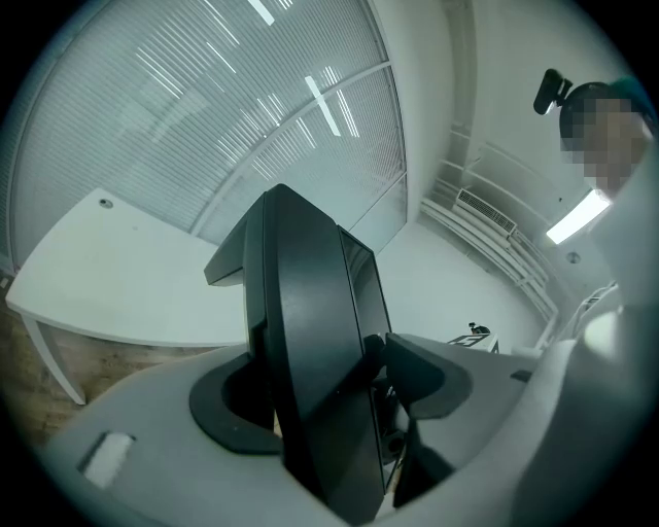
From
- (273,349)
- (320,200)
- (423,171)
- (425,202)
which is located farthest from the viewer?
(425,202)

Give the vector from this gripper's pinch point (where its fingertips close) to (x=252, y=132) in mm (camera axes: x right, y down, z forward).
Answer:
(-376, -674, 452)

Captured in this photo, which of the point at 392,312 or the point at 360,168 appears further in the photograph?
the point at 392,312

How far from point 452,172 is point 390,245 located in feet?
5.12

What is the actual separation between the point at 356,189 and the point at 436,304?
1930 mm

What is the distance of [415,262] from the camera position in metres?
2.23

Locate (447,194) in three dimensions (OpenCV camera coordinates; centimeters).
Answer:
(188.1, -111.1, 203.7)

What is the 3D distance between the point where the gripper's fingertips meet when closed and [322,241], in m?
0.07

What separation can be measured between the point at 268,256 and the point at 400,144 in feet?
5.54

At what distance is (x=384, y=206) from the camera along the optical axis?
1.66 metres

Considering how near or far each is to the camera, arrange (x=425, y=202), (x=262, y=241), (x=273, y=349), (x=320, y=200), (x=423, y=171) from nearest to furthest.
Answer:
(x=273, y=349), (x=262, y=241), (x=320, y=200), (x=423, y=171), (x=425, y=202)

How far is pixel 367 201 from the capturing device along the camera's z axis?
141.4 cm

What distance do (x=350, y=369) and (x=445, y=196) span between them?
2960 mm

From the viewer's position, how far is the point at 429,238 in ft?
7.56

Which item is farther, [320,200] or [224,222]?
[320,200]

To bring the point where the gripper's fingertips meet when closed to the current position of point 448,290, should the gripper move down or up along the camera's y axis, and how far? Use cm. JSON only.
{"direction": "down", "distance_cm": 36.5}

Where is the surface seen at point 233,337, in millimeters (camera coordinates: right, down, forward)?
(-412, 316, 560)

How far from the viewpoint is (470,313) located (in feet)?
5.84

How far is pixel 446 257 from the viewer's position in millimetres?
2139

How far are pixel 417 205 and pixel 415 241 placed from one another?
0.58 metres

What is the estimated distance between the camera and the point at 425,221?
2.41 metres

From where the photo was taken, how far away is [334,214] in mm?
1259

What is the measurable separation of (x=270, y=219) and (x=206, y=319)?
0.66 meters

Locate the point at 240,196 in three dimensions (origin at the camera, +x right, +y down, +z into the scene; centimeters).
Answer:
(-48.3, -35.9, 72.9)

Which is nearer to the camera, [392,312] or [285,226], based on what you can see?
[285,226]

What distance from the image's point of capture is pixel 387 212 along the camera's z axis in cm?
177.7

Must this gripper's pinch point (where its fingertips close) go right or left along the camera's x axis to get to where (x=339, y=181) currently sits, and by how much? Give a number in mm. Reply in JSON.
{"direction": "right", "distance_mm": 57}
